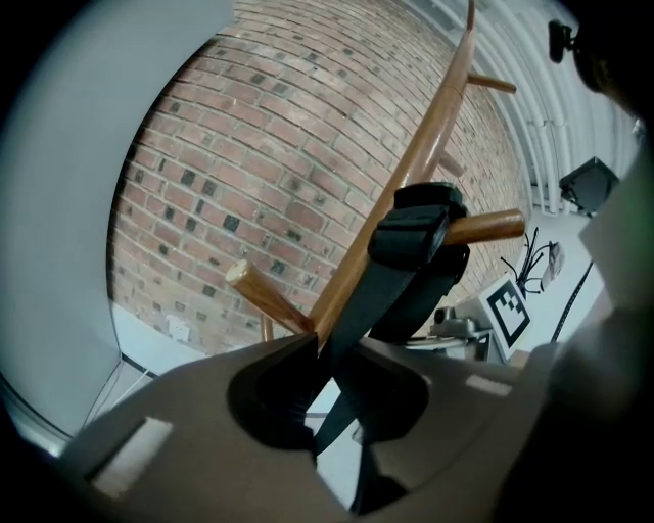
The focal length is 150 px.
Measured in 3D, the distance from pixel <230, 208> to pixel <314, 259> is 285 millimetres.
Of pixel <314, 259> and pixel <280, 164>, the one with the larger depth is pixel <314, 259>.
Seen from the camera, pixel <278, 238> lies at a depth of 430 millimetres.
Pixel <278, 238> and pixel <243, 216> are 116 millimetres apart.
